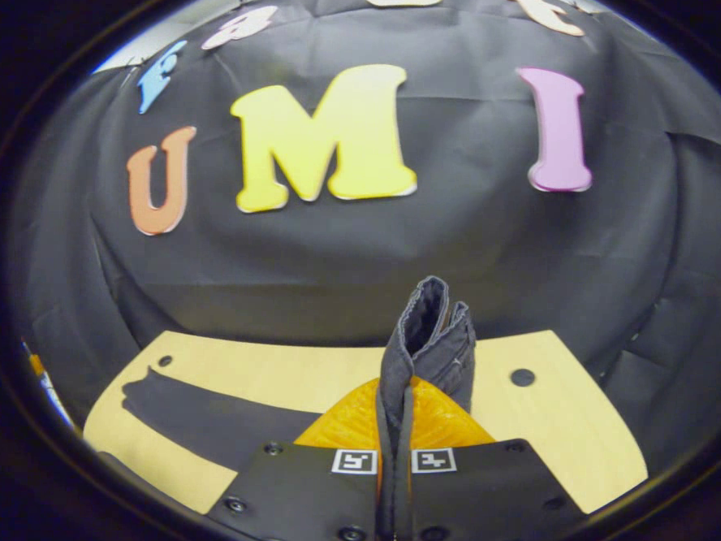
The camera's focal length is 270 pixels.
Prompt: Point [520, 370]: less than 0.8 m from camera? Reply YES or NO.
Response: YES

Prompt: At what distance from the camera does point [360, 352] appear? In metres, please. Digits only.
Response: 0.565

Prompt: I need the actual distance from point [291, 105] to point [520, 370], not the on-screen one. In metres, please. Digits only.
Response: 0.745

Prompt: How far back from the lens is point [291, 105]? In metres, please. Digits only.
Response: 0.399

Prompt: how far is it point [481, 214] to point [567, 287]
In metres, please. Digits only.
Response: 0.302

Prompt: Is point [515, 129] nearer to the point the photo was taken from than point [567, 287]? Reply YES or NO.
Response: YES

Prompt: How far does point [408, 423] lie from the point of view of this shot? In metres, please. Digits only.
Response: 0.089

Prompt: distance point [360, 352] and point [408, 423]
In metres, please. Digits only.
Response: 0.496

